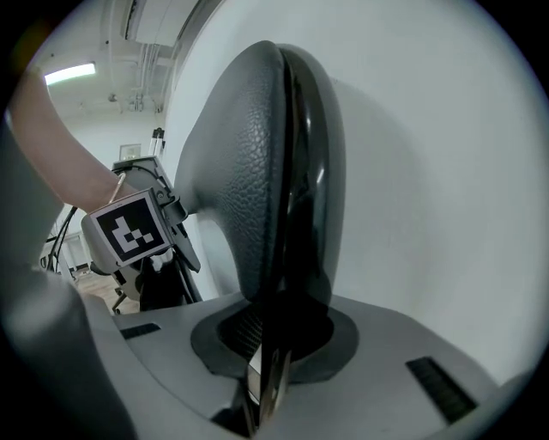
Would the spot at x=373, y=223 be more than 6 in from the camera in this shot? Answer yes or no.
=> no
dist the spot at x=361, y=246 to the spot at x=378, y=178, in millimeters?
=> 45
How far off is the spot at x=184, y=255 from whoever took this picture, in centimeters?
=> 17.8
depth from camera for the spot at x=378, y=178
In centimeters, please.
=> 6.3
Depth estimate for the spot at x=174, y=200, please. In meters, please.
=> 0.161
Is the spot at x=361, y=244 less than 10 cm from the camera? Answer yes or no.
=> yes
